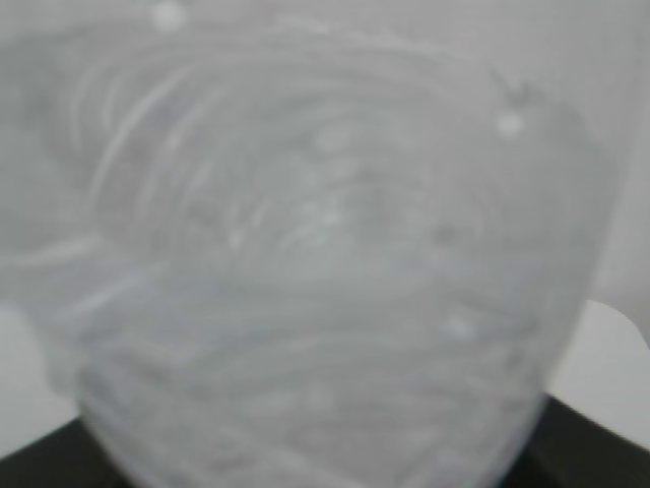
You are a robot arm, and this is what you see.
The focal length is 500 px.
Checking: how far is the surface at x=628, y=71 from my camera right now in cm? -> 35.5
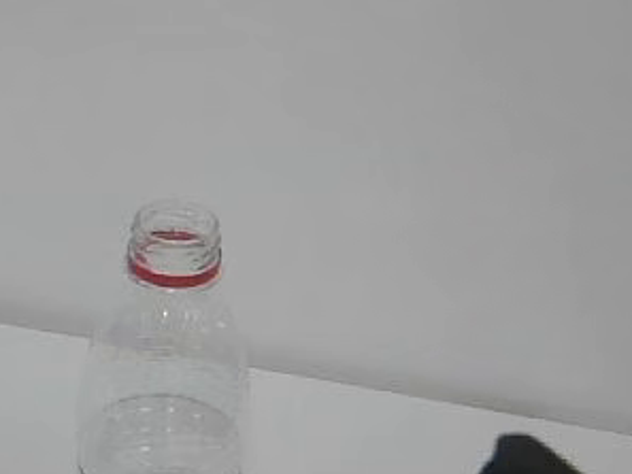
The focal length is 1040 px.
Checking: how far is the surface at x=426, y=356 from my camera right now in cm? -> 64.4
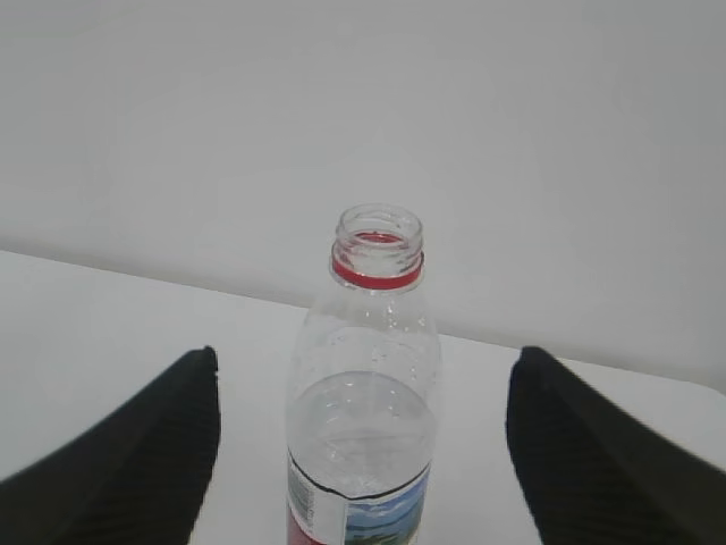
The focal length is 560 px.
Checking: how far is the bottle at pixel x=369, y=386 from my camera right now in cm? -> 19.5
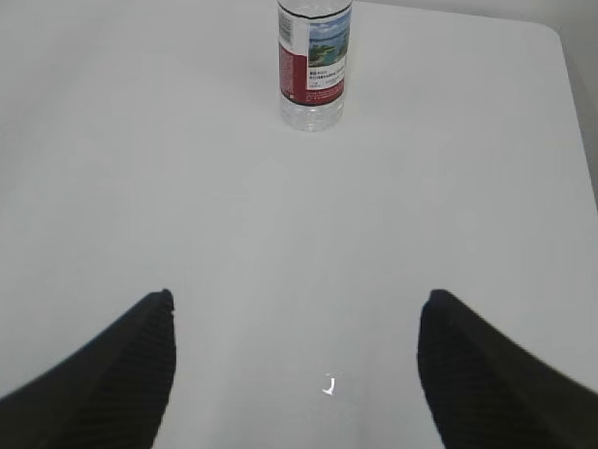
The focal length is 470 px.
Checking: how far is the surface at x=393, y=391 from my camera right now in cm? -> 32.3
